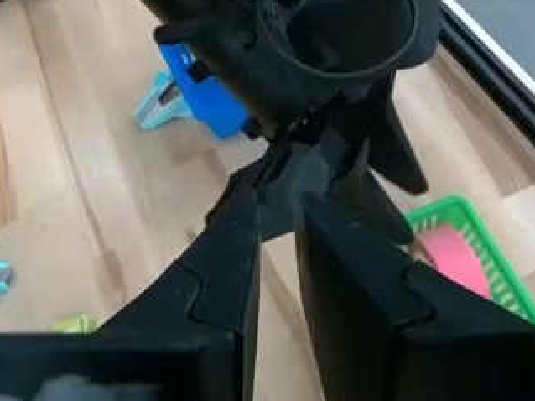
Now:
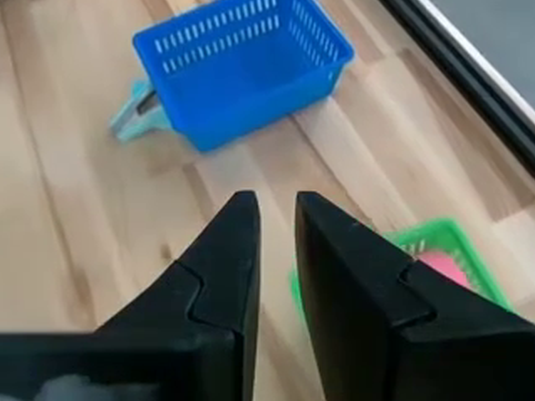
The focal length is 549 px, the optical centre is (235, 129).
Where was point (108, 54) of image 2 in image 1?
[130, 47]
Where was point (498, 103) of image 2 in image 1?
[508, 84]
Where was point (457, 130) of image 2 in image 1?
[467, 111]
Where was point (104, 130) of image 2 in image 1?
[129, 119]
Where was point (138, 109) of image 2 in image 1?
[160, 100]
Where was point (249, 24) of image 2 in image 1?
hidden
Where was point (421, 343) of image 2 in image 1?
on the gripper
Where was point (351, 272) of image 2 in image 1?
on the gripper
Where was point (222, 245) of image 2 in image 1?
on the gripper
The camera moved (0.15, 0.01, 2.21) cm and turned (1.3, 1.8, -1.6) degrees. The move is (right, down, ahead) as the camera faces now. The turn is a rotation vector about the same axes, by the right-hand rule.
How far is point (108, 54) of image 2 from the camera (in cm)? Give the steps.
Match in image 1: (130, 47)
Lens distortion: small
Corrected for the turn = (130, 47) rotated by (-1.3, -1.8, 1.6) degrees = (115, 56)
Parallax in x = 115 - 108 = 7 px, too small to triangulate
Depth ≈ 53.5 cm
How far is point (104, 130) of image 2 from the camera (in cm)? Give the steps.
Match in image 1: (129, 119)
Lens distortion: small
Corrected for the turn = (129, 119) rotated by (-1.3, -1.8, 1.6) degrees = (111, 128)
Parallax in x = 111 - 104 = 7 px, too small to triangulate
Depth ≈ 48.5 cm
